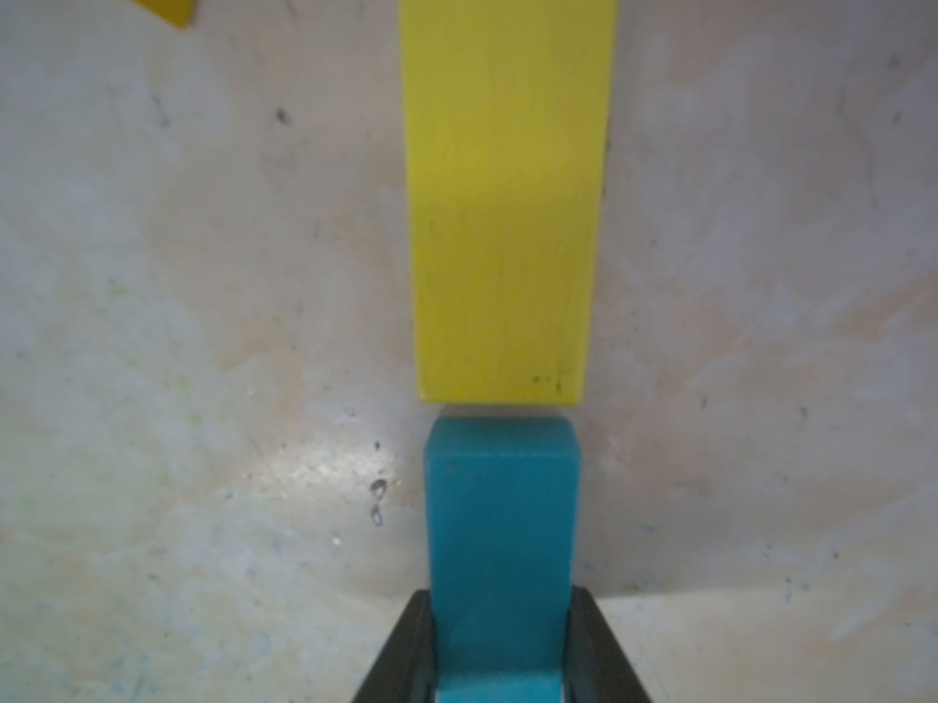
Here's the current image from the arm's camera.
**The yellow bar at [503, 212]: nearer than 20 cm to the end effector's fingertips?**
yep

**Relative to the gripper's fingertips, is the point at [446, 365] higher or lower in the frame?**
higher

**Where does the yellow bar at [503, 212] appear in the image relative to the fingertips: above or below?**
above

